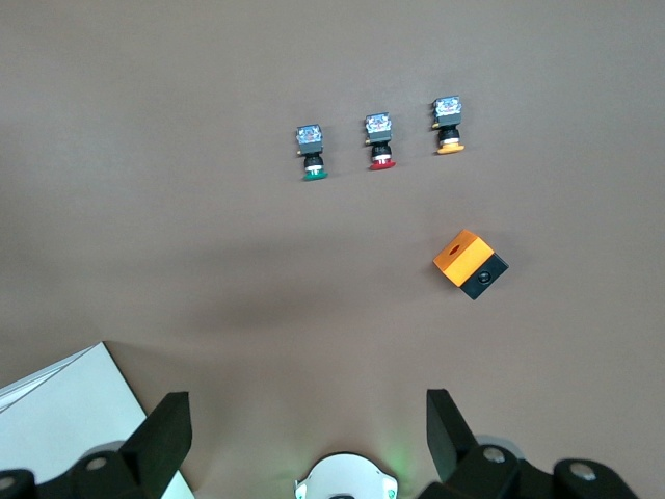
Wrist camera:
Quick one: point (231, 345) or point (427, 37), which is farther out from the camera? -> Point (231, 345)
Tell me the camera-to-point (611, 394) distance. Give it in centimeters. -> Around 69.5 centimetres
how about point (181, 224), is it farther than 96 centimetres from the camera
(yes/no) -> No
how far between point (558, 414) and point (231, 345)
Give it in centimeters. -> Around 59.0 centimetres
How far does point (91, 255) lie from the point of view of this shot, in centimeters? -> Around 66.9 centimetres
